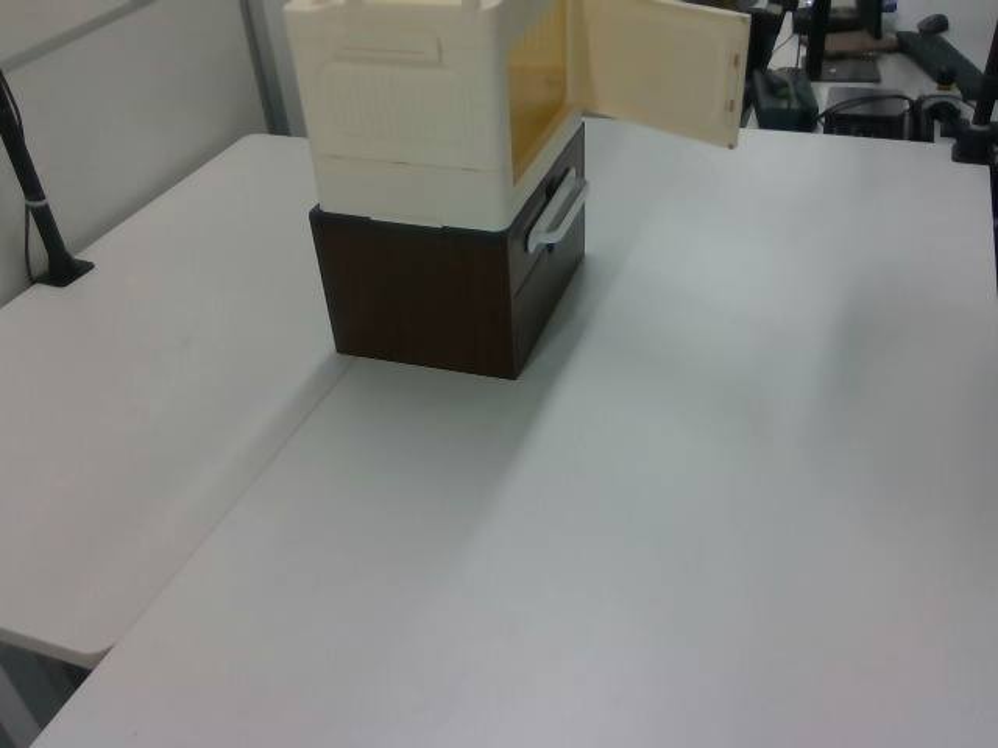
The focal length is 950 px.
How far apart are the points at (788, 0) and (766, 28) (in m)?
0.049
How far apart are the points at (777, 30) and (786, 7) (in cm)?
2.6
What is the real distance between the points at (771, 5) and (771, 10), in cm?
0.8
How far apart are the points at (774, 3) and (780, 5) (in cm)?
0.7
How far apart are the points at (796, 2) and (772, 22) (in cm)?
9.8
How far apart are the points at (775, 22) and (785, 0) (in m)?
0.036
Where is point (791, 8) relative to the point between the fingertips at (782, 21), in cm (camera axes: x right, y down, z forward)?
2.0, -2.6, 2.9
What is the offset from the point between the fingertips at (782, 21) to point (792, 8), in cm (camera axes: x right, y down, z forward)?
2.2, -2.6, 2.8
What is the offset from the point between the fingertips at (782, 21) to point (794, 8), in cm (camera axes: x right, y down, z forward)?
2.3, -2.5, 2.7
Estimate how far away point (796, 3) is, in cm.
115.9
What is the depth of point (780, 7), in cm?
107.4
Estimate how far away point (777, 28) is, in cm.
108.9
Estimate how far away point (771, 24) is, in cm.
109.1
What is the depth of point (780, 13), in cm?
107.8
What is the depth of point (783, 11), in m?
1.081
